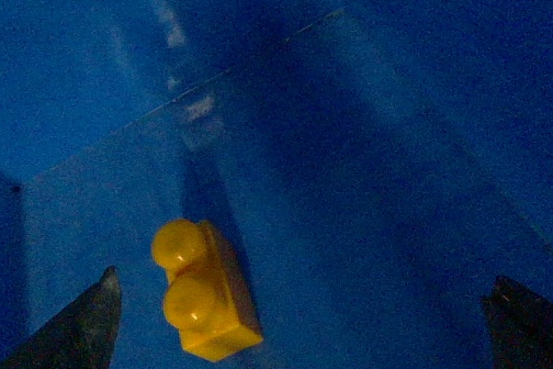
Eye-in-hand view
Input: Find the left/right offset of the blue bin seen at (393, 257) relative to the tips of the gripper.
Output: Right 6.8 cm
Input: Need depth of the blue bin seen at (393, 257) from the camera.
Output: 25.0 cm
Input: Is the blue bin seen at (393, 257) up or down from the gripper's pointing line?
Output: Down
